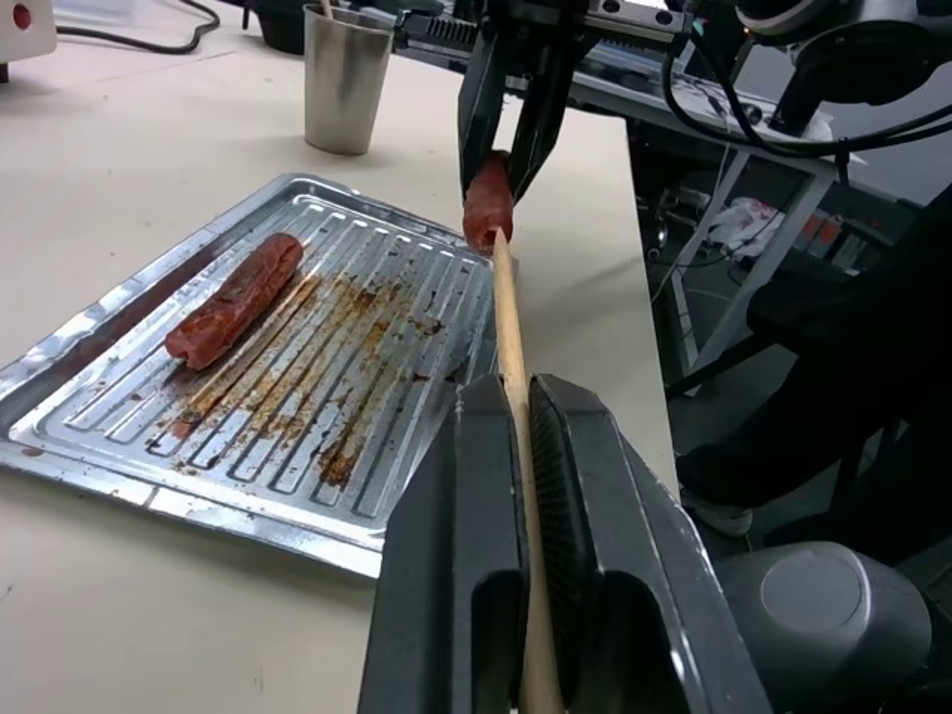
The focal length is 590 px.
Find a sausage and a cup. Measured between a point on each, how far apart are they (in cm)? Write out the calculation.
Sausage: at (210, 330), depth ≈ 20.1 cm
Cup: at (348, 45), depth ≈ 36.8 cm
Offset across the image ≈ 19.2 cm
Depth offset = 36.8 − 20.1 = 16.7 cm
Total distance = √(offset across the image² + depth offset²) = √(19.2² + 16.7²) = 25.4 cm
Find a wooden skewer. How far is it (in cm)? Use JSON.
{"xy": [537, 670], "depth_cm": 6.6}
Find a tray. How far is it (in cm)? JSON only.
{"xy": [289, 445], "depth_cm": 18.4}
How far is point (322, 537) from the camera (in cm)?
15.3
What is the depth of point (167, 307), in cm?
22.2
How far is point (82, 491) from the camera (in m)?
0.153
